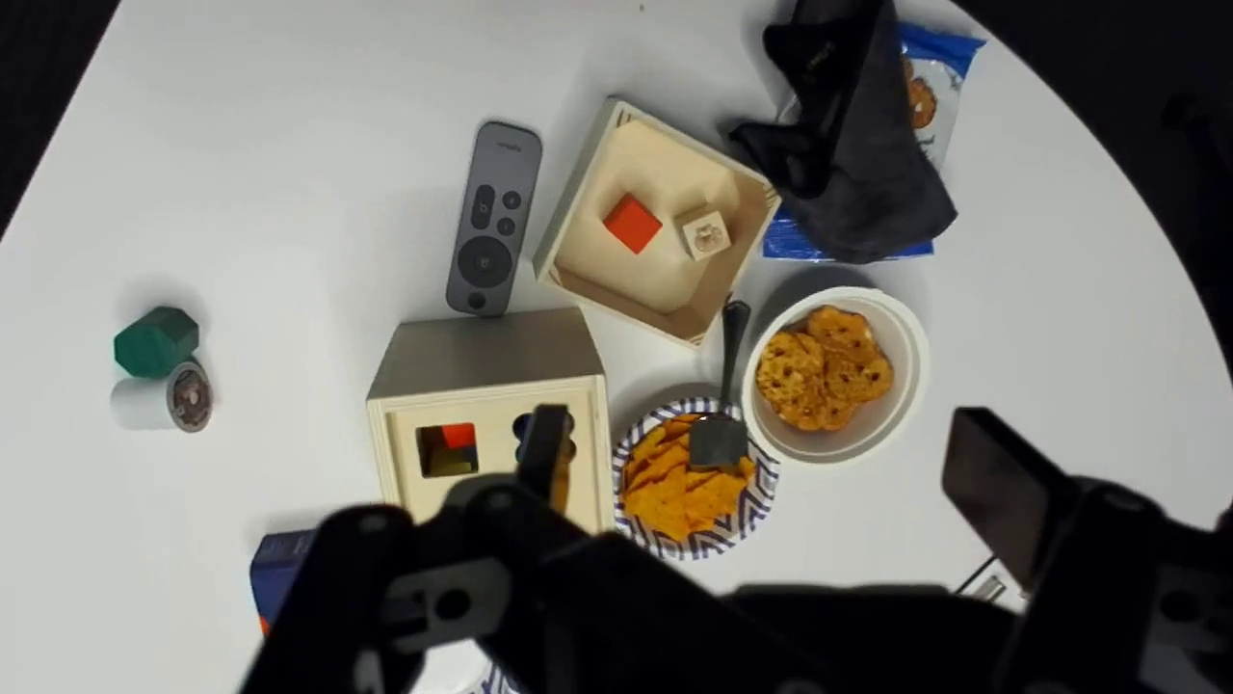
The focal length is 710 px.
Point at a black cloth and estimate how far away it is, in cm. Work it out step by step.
Location: (867, 184)
Edge pixels: (749, 157), (909, 109)
Size in pixels = √((909 − 749)² + (157 − 109)²) = 167 px
Physical size ≈ 11.7 cm
Depth = focal length × physical size ÷ size in pixels = 710 × 11.7 ÷ 167 = 49.7 cm
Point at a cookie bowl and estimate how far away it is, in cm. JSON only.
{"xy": [911, 386], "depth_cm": 56.7}
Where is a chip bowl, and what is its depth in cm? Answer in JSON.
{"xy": [761, 495], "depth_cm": 60.3}
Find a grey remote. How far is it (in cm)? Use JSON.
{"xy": [493, 217], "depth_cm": 51.6}
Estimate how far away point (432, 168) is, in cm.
50.1
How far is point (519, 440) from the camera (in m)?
0.443
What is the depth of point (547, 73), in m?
0.494
